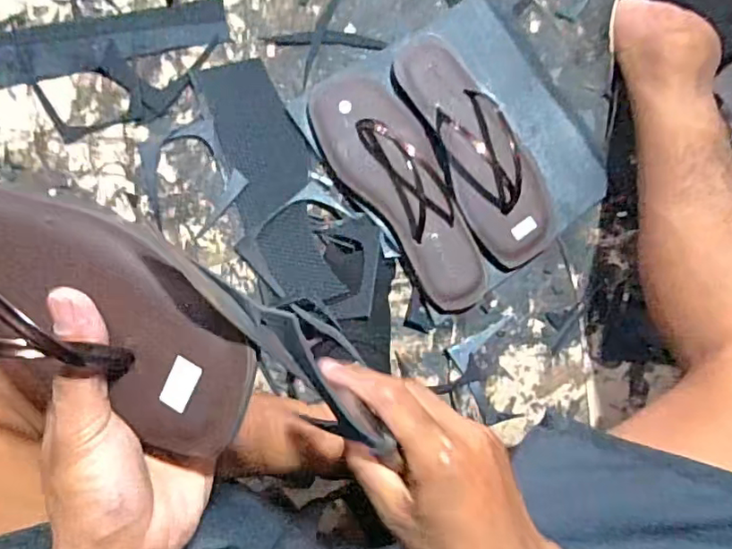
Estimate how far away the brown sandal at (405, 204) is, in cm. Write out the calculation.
Opposite edges: (328, 78), (478, 304)
Actual size ~ 27.0 cm
Size in pixels = sqrt((478 - 328)**2 + (304 - 78)**2) = 271 px
Focal length ~ 570 px
Depth = focal length * actual size / size in pixels = 570 * 27.0 / 271 = 56.8 cm
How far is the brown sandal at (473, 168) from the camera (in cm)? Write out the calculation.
Opposite edges: (420, 39), (536, 258)
Actual size ~ 24.5 cm
Size in pixels = sqrt((536 - 420)**2 + (258 - 39)**2) = 248 px
Depth = focal length * actual size / size in pixels = 570 * 24.5 / 248 = 56.3 cm
